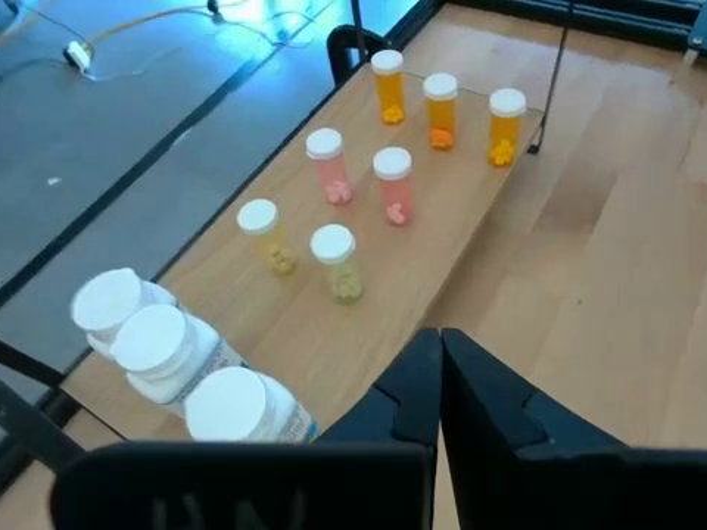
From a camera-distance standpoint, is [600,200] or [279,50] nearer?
[600,200]

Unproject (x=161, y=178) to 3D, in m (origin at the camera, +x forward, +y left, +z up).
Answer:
(1.717, 0.663, 0.299)

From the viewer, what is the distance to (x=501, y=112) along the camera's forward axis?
36.1 cm

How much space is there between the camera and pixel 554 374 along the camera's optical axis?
0.344 metres

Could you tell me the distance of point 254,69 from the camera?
2.033 metres

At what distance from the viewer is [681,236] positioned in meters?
0.392

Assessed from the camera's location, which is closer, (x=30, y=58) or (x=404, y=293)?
(x=404, y=293)

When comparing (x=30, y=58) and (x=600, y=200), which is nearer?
(x=600, y=200)

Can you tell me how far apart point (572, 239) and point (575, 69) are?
0.846 ft

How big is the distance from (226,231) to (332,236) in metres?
0.134

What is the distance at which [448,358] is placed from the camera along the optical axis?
0.086 meters

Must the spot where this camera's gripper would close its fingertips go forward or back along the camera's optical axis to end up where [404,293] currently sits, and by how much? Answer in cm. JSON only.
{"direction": "forward", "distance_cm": 24.3}

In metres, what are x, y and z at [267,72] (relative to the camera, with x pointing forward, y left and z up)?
(2.019, 0.353, 0.799)

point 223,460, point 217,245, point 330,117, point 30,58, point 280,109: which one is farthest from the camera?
point 30,58

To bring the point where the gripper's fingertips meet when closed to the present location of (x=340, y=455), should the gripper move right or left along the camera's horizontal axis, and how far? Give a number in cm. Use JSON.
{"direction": "left", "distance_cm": 2.1}

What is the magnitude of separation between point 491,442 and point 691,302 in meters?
0.387

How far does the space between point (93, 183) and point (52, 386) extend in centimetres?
157.9

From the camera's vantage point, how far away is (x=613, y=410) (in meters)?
0.322

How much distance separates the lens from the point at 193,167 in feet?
5.681

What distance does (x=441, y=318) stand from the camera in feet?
1.270

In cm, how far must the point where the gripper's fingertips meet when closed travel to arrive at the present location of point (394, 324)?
23.2

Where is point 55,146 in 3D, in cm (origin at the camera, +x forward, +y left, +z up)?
(190.8, 112.8, 45.1)

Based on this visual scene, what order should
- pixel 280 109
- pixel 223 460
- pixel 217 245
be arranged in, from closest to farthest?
pixel 223 460 < pixel 217 245 < pixel 280 109

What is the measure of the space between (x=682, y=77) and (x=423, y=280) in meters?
0.422

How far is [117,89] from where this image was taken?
6.821 feet

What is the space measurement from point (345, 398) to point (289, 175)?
21.2cm

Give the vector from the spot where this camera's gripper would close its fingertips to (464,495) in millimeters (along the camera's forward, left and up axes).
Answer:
(-30, 1, -19)
